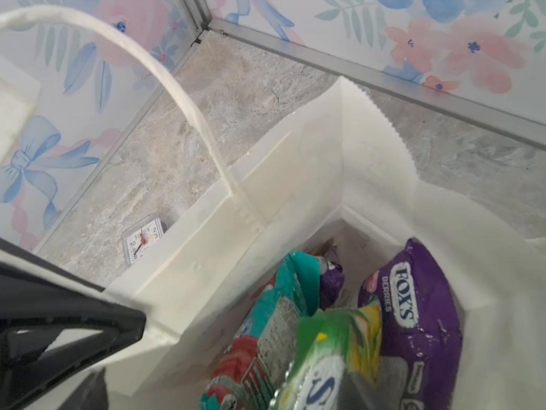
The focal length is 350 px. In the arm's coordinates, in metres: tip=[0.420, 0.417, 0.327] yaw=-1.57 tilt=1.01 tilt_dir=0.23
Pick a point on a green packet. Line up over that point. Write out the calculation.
Green packet: at (314, 409)
Spot straight below the gripper: (278, 393)
Gap right in the picture: about 0.015 m
Gap up in the picture: about -0.006 m
Picture right, in the arm's axes = (cos(yaw), sin(yaw)) = (cos(-1.57), sin(-1.57)) = (0.001, -1.000)
Picture up, in the arm's axes = (-sin(yaw), cos(yaw)) = (1.000, 0.001)
Move = gap right * picture right + gap up * picture up = 0.015 * (0.001, -1.000) + (-0.006) * (1.000, 0.001) = (-0.006, -0.015) m
New position = tip + move = (0.420, 0.417) + (-0.006, -0.015) = (0.414, 0.402) m
Distance to move = sqrt((-0.006)^2 + (-0.015)^2) = 0.016 m
Lined up before the move (within 0.02 m)? 0.016 < 0.02, so yes
